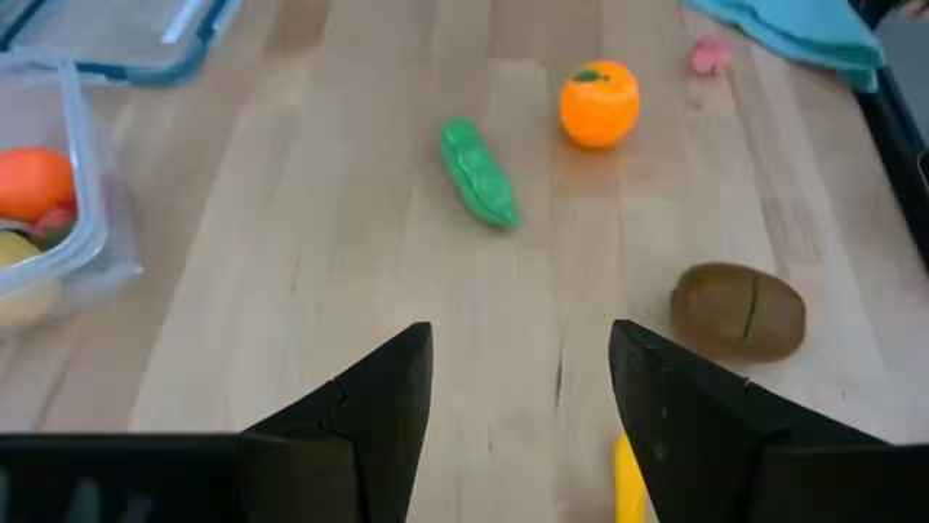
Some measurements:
Operator: Determine the physical width of the green vegetable at pixel (479, 176). Measure in cm.
Robot: 2.8 cm.
